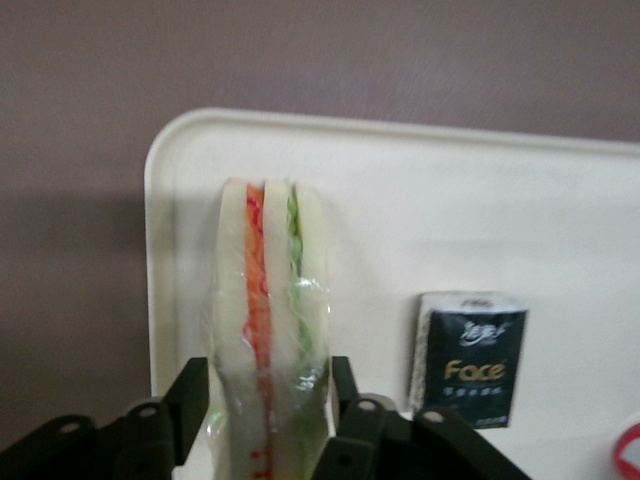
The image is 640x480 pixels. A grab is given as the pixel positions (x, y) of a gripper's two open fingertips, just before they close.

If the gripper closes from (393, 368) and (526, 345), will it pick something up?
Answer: Yes

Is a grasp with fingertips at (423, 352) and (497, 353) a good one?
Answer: No

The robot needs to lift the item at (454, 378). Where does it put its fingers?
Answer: [[389, 353], [529, 351]]

